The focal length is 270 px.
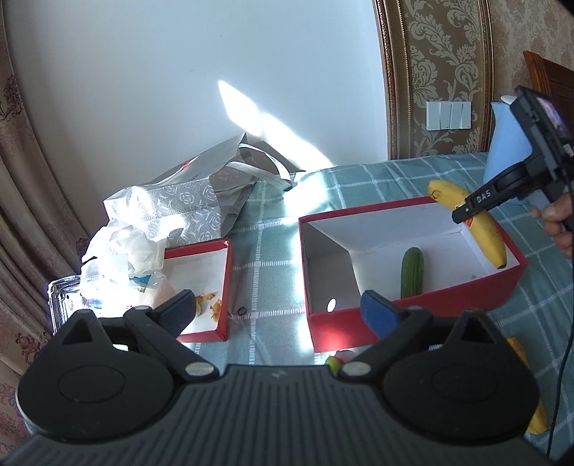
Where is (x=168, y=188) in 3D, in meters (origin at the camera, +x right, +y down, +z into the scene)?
(-0.214, -0.076, 0.489)

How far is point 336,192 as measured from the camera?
598 millimetres

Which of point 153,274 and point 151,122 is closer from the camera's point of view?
point 153,274

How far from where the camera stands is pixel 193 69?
0.651 m

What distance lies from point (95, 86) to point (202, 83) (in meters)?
0.387

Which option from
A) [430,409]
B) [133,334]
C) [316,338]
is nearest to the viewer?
[430,409]

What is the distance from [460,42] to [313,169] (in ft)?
2.128

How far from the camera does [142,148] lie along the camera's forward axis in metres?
0.797

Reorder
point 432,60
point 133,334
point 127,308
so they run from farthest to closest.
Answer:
point 432,60 > point 127,308 > point 133,334

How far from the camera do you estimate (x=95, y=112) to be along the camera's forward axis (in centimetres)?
69.6

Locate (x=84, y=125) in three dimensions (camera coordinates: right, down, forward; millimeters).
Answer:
(-693, -365, 718)

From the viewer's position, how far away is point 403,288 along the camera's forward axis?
0.345 meters

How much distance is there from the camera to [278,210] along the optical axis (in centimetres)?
58.9

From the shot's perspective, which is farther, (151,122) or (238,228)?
(151,122)

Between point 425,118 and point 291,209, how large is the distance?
494 mm

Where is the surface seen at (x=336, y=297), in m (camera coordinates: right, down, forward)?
(0.088, 0.105, 0.388)

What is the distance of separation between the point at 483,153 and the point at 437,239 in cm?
46.8

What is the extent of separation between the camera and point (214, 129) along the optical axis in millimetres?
773

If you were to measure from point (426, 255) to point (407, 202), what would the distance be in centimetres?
10.0

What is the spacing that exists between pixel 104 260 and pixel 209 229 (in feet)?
0.685

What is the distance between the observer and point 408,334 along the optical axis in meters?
0.073

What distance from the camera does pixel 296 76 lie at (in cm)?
67.4

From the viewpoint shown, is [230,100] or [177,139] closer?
[230,100]
